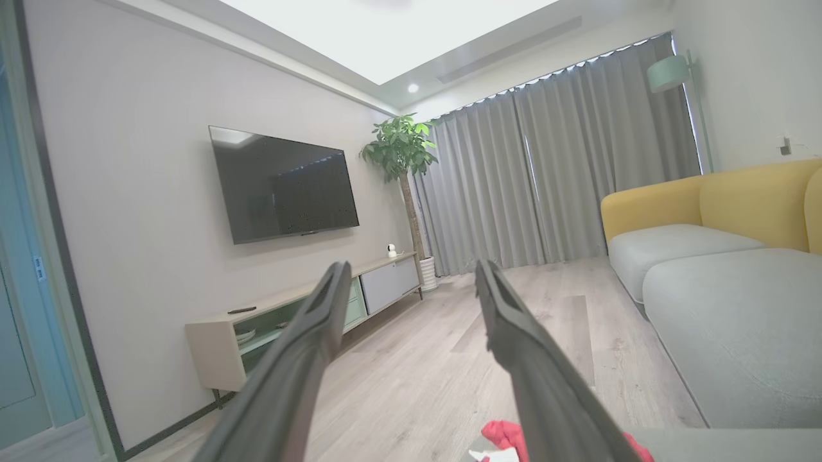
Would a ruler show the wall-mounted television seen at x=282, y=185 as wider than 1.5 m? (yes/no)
no

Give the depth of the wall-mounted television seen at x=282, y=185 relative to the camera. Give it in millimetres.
2224 mm

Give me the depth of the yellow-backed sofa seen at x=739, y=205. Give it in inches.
64.5 in

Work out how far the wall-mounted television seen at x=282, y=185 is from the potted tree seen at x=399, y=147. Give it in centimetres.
143.0 cm

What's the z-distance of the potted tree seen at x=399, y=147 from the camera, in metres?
3.258 m

